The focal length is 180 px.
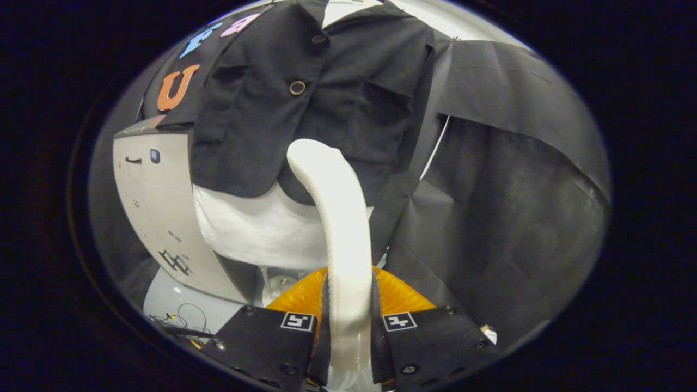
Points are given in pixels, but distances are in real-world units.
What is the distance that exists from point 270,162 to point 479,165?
2.373 ft

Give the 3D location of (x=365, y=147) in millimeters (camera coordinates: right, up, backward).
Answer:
(19, 93, -269)

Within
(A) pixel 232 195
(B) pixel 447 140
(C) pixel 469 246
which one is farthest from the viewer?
(B) pixel 447 140

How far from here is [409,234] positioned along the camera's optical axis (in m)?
0.89

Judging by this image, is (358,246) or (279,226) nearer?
(358,246)

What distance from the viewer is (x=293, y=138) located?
0.24m

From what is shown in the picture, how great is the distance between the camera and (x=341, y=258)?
10.6 cm

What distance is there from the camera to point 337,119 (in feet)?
0.78

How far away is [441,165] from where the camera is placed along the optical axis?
77.7 cm

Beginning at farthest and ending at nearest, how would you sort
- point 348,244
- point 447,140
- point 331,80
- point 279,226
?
point 447,140, point 279,226, point 331,80, point 348,244

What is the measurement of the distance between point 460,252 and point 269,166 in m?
0.76

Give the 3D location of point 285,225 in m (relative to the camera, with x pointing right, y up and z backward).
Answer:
(-0.123, -0.056, -0.296)

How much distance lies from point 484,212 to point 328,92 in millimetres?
677

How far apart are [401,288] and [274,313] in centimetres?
7.9

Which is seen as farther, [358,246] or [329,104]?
[329,104]

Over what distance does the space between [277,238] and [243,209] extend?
3.49 inches

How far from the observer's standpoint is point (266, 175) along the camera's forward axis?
243 millimetres

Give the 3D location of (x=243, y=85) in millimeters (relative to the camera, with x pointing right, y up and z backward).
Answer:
(-167, 197, -167)

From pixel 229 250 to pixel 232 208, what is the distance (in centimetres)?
13.1

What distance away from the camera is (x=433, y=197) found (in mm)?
800

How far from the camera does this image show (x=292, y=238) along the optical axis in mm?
308

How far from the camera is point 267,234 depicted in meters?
0.29

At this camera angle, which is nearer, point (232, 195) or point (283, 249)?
point (232, 195)
